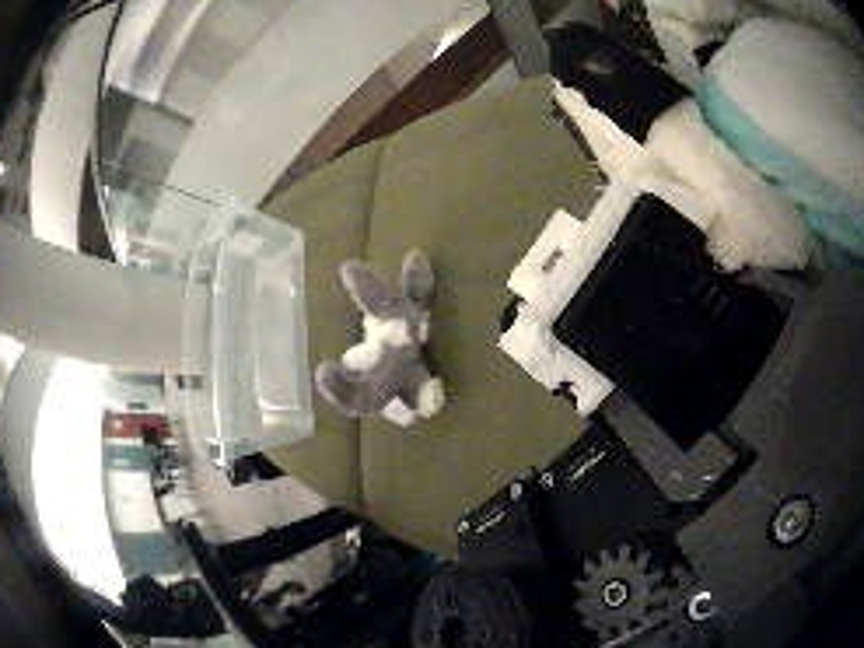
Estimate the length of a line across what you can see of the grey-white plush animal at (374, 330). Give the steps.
Physical span ≈ 15.6 cm
Endpoints: (369, 272), (382, 415)
Apparent span = √((382 - 369)² + (415 - 272)²) = 144 px
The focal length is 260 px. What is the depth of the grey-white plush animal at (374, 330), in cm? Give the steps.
Depth = focal length · physical span / apparent span = 260 · 15.6 / 144 = 28.2 cm
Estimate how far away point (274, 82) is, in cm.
234.9
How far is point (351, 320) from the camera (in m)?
0.42
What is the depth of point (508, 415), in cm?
27.1
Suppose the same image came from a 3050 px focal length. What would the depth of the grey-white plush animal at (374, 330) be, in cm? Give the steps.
Depth = focal length · physical span / apparent span = 3050 · 15.6 / 144 = 330.4 cm
